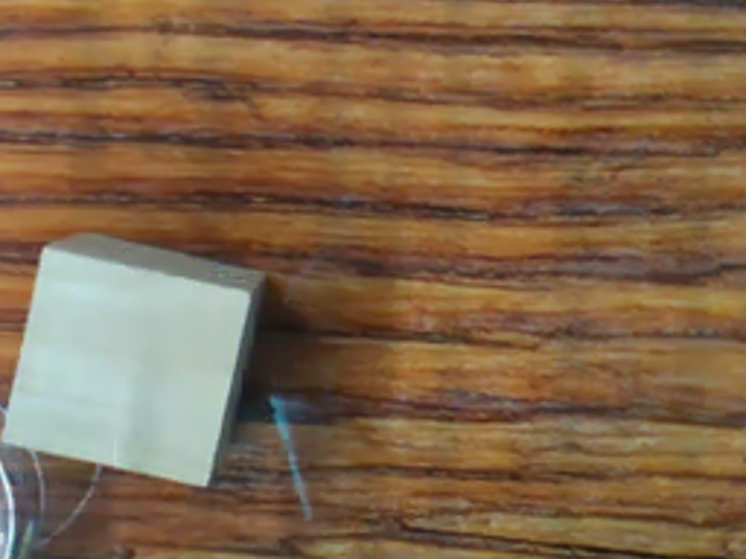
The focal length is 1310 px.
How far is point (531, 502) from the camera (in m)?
0.422
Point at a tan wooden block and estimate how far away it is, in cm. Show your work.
Pixel: (144, 310)
Endpoints: (26, 334), (240, 380)
Size in the image = sqrt((240 - 26)^2 + (380 - 334)^2) = 219 px
Actual size: about 6.1 cm
Depth = focal length * actual size / size in the image = 1310 * 6.1 / 219 = 36.5 cm
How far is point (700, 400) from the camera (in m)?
0.420
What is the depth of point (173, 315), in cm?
36.4
